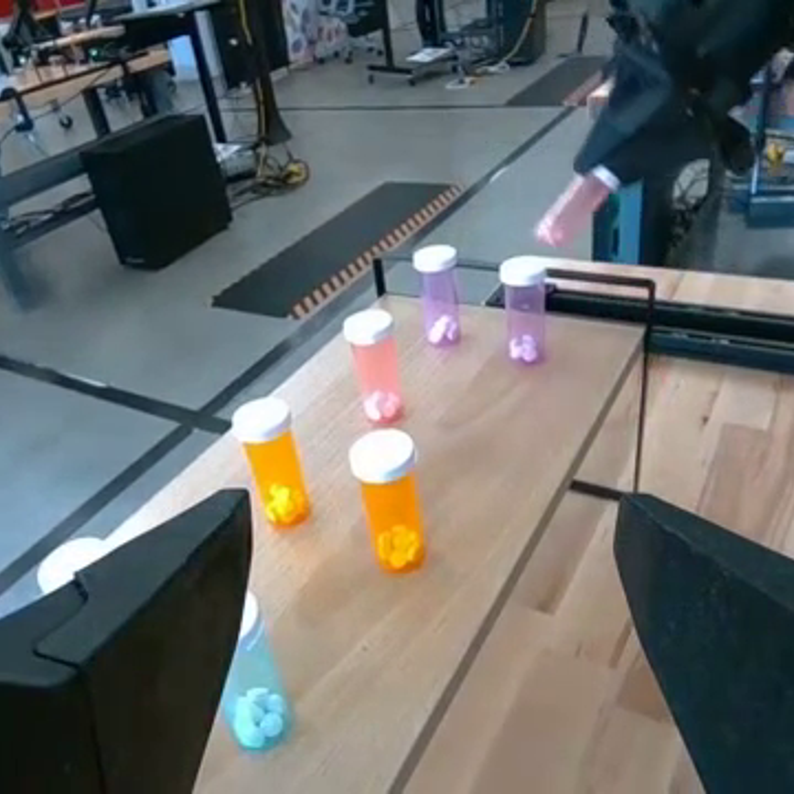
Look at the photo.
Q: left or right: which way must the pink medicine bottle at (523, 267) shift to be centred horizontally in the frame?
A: Left.
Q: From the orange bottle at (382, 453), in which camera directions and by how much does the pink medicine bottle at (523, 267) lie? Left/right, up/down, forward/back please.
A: 8.1 cm right, 9.8 cm up, 12.3 cm forward.
